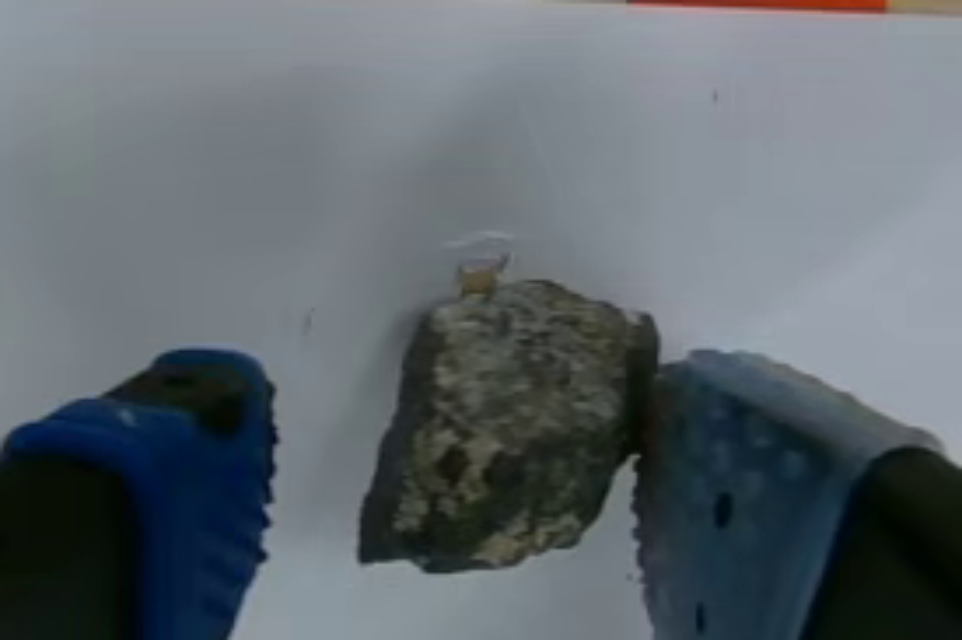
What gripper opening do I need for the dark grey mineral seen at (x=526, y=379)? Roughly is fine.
0.02 metres.
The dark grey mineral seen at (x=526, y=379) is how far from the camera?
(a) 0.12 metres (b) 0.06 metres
(a)
